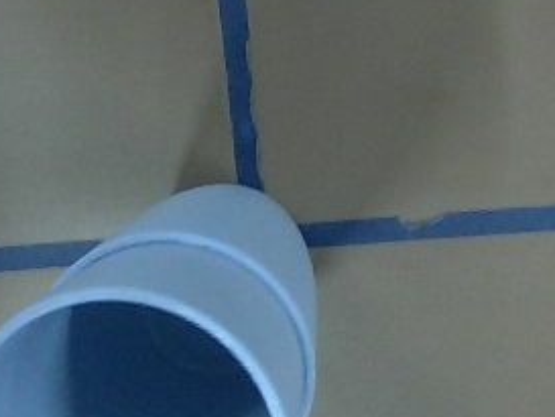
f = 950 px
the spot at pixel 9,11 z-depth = 14 in
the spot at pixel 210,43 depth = 13 in
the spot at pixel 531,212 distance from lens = 14 in
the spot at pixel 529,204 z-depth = 14 in
